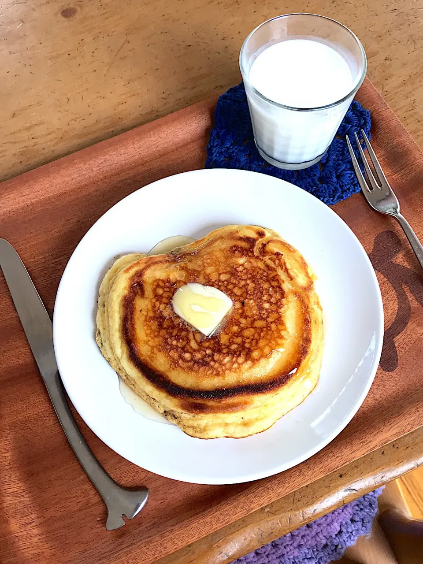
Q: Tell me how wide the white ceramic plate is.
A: 20.3 cm
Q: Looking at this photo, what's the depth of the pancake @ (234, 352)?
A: 40.8 cm
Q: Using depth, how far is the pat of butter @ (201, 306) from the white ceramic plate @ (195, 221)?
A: 7.4 cm
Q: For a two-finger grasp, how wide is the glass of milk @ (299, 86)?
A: 7.3 cm
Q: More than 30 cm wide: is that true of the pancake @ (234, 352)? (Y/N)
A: N
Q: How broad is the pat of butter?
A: 3.2 cm
